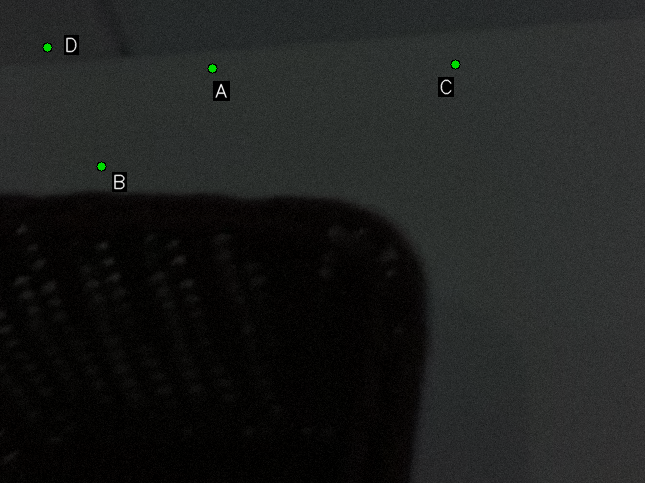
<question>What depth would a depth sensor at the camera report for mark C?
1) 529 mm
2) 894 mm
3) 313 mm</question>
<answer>1)</answer>
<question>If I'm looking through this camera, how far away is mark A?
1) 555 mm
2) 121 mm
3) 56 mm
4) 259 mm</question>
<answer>1)</answer>
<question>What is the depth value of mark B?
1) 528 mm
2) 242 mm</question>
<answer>1)</answer>
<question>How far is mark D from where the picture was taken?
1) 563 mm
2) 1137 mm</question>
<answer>1)</answer>
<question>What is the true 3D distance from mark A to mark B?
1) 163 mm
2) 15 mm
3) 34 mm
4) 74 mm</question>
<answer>4)</answer>
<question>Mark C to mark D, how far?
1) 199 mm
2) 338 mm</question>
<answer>1)</answer>
